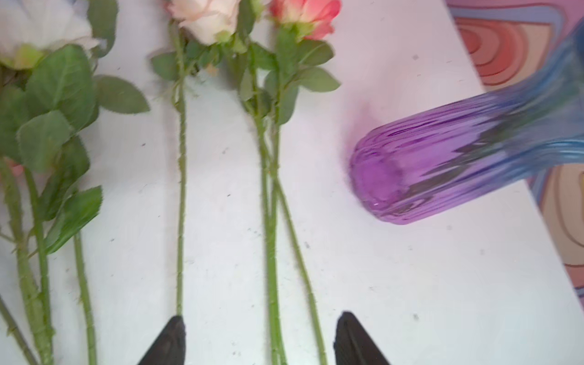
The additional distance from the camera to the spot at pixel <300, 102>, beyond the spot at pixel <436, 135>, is 78 mm.
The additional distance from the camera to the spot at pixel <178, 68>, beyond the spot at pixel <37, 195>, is 77 mm.
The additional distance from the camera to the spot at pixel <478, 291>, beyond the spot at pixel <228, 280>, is 149 mm.
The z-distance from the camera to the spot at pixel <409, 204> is 325 mm.
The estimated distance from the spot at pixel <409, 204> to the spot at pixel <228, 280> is 191 mm.
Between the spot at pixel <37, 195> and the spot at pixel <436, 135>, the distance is 318 mm.
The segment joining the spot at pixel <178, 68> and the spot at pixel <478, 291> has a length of 438 mm.
